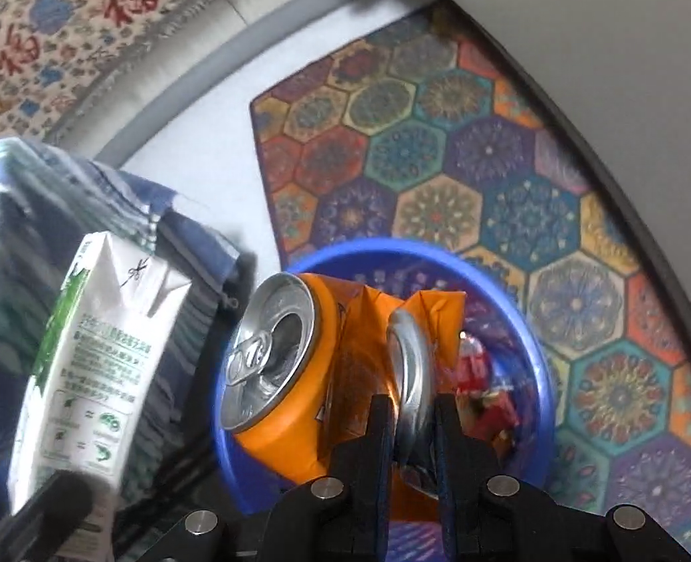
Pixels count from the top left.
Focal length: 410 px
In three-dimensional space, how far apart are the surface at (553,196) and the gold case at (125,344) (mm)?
gold case not visible
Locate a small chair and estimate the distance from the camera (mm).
not in frame
Find a crushed orange can. Give the pixel, then the depth in mm.
(293,395), 102 mm
